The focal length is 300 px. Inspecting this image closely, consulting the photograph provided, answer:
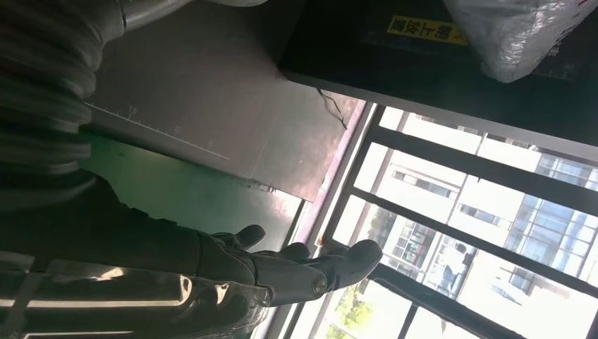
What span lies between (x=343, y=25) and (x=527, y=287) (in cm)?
293.5

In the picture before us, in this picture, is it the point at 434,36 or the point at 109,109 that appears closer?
the point at 109,109

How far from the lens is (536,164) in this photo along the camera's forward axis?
267.8 cm

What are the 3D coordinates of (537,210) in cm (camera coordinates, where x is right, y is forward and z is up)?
(204.4, 256.9, -31.3)

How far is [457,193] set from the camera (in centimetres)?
278.4

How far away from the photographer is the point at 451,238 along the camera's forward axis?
2.71 meters

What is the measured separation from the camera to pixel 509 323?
2.38 m

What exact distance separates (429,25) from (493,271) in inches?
112.54

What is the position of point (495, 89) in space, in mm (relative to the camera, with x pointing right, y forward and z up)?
(182, 278, 78)

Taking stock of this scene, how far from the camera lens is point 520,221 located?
2.58 m

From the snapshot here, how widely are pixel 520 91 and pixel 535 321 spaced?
2.89m

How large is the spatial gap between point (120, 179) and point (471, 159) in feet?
10.14

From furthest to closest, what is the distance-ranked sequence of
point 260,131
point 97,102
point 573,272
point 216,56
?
1. point 573,272
2. point 260,131
3. point 216,56
4. point 97,102

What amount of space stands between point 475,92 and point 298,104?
254mm

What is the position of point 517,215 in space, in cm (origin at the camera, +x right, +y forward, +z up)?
(190.0, 260.5, -36.0)

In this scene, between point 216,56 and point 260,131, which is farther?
point 260,131

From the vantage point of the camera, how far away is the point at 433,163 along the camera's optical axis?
291.0cm

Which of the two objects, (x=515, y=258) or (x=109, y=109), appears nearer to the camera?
(x=109, y=109)

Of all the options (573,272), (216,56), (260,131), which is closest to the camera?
(216,56)

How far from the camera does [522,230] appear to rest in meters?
2.56

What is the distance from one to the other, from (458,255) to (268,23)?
9.430ft

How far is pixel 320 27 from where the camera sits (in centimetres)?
36.5

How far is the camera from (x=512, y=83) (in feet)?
0.90
